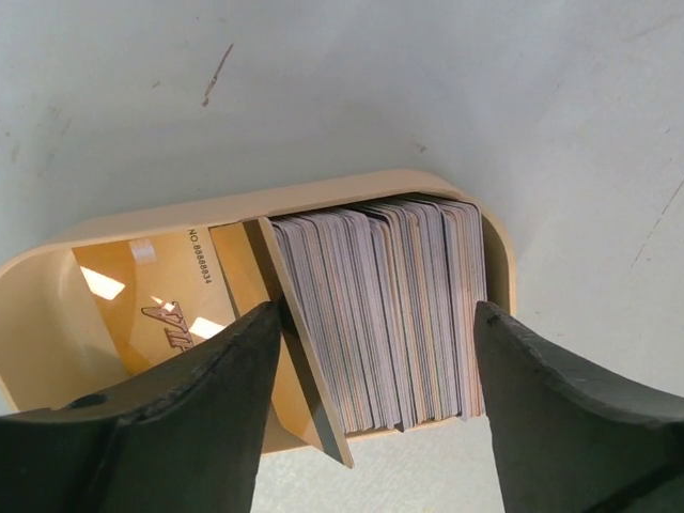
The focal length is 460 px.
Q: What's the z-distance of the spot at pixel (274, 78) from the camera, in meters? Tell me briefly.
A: About 0.180 meters from the camera.
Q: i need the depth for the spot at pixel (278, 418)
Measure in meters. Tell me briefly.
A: 0.189 meters, roughly.
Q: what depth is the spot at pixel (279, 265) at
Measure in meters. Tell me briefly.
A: Estimated at 0.142 meters.
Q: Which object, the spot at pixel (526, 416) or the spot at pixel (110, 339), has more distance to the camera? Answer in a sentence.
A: The spot at pixel (110, 339) is further away.
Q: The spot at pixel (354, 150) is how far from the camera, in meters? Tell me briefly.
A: About 0.190 meters.
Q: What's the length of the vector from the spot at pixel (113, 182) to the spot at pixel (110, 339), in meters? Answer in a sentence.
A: They're about 0.071 meters apart.
